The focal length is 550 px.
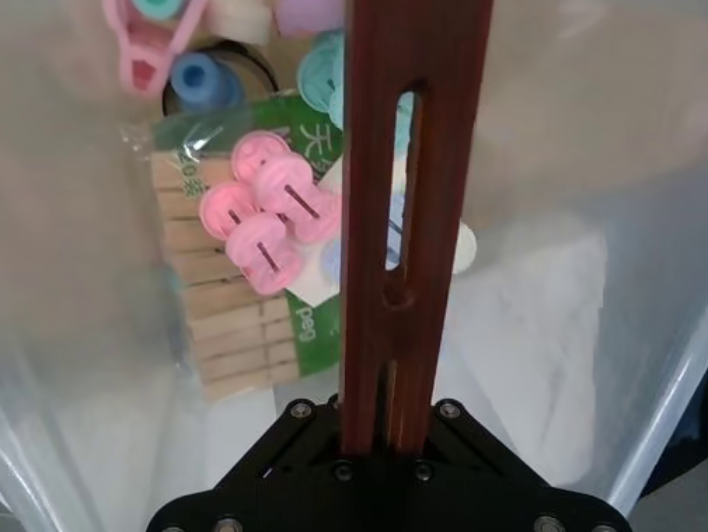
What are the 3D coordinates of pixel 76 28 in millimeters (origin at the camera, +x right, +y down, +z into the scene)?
(-141, -120, 276)

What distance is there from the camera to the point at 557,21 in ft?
1.158

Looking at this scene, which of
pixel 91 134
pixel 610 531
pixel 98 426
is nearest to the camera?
pixel 610 531

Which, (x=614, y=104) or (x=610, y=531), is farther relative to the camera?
(x=614, y=104)

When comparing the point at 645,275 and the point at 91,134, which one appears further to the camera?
the point at 645,275

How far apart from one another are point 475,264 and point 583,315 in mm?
113

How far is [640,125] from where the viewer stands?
1.361ft

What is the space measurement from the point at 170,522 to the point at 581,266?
37.4 centimetres

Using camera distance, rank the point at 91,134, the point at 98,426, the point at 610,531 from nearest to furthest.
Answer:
the point at 610,531 < the point at 91,134 < the point at 98,426

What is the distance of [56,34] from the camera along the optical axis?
0.281 meters

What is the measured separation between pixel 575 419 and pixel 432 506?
0.460 meters

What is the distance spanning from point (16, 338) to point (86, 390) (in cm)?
6.1

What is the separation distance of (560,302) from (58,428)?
39.0cm

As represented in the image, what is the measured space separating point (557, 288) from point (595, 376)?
12.8 centimetres

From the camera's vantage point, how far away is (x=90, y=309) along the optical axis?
37.7cm

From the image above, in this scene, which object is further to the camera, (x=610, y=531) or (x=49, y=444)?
(x=49, y=444)

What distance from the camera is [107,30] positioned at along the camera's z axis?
27.3 centimetres

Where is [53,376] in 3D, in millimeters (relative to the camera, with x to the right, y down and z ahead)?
(-220, 81, 391)

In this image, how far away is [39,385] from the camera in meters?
0.390

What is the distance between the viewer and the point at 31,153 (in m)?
0.317

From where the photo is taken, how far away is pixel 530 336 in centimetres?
44.5

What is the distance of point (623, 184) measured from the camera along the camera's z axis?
1.432ft

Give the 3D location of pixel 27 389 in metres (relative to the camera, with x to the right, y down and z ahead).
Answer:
(-0.240, 0.091, 0.389)
